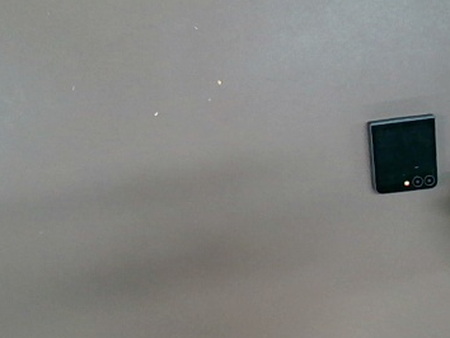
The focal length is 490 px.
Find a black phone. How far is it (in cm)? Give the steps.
Position in the image: (402, 141)
Opposite edges: (400, 117), (406, 191)
Span in pixels = √((406 - 400)² + (191 - 117)²) = 74 px
True span ≈ 8.3 cm
Distance from the camera = focal length × true span / span in pixels = 490 × 8.3 / 74 = 55.0 cm
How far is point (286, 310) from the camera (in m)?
0.61
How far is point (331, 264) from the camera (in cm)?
59.3
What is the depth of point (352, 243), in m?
0.59
